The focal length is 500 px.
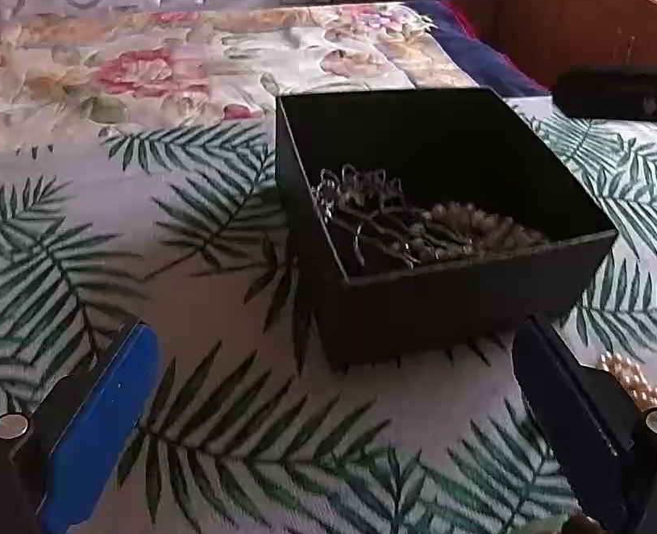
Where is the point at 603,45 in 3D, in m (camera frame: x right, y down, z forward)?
(0.885, -0.674, 1.288)

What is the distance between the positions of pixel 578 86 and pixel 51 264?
9.78 inches

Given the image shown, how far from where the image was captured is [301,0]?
6.265ft

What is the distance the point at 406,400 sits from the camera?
0.641 feet

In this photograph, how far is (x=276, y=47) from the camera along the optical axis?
1.10 m

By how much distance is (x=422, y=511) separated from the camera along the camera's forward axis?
163 millimetres

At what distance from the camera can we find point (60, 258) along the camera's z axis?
227mm

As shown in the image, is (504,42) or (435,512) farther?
(504,42)

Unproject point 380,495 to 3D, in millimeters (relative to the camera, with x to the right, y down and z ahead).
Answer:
(18, 84, 168)

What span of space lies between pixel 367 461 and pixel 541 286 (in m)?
0.10

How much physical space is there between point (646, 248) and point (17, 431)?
31.9 centimetres

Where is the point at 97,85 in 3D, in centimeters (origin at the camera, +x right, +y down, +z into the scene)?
(-48.6, -36.3, 90.3)

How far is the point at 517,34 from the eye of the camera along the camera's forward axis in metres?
1.64

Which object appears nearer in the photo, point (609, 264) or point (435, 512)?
point (435, 512)

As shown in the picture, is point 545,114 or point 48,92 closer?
point 545,114

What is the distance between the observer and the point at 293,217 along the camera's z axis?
235 millimetres

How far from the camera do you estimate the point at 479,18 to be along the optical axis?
168.8 centimetres

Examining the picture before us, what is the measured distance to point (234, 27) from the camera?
1.17 m

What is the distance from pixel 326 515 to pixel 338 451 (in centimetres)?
2.6

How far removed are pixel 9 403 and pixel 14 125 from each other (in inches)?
31.38

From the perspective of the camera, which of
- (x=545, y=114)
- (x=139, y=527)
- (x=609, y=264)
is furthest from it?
(x=545, y=114)

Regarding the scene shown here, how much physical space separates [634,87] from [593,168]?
0.21 m

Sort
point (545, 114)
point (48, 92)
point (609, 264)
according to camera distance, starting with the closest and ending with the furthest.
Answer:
point (609, 264), point (545, 114), point (48, 92)
